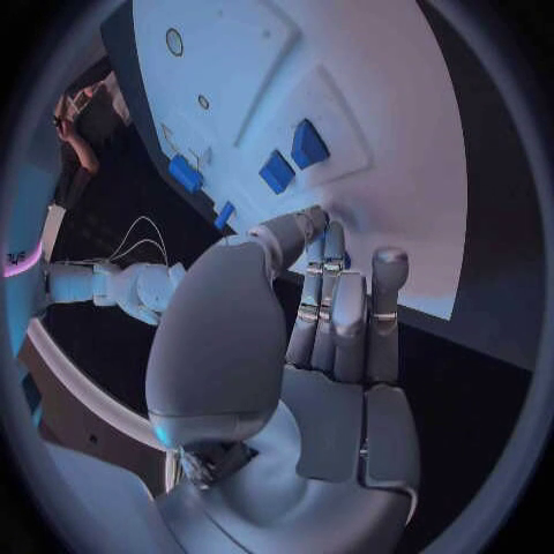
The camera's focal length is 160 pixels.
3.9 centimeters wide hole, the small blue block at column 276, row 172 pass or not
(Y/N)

Y

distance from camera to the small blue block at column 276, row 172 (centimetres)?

roughly 10.3 centimeters

